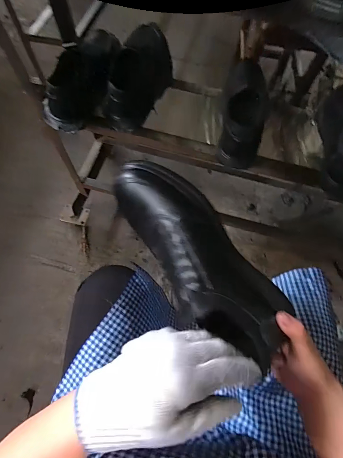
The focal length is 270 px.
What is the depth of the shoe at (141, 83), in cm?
62.1
